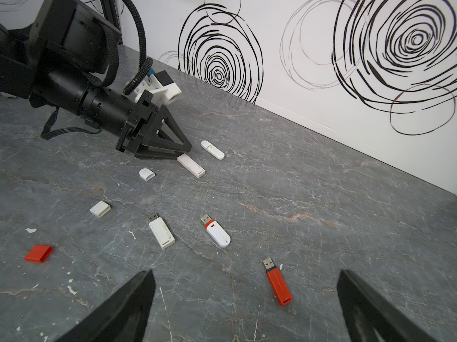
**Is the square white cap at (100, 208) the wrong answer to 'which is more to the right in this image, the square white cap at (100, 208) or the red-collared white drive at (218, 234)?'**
yes

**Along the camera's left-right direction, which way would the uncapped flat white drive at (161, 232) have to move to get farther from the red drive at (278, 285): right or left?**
left

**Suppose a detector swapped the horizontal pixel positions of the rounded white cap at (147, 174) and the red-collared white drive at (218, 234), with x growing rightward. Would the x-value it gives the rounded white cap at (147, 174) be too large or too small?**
too large

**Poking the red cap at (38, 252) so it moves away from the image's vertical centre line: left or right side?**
right

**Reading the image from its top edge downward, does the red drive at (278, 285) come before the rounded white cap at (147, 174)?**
no

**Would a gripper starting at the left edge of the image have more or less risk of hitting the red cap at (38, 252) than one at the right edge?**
more

